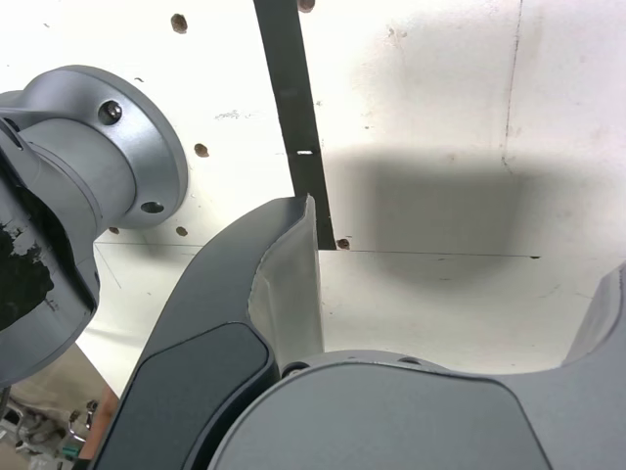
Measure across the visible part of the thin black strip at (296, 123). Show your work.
Actual size ≈ 1.9 cm
Edges: (282, 127), (315, 120)
Size in the image = √((315 − 282)² + (127 − 120)²) = 34 px
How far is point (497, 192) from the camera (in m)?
0.199
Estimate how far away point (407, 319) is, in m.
0.272
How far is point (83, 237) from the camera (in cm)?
18.9
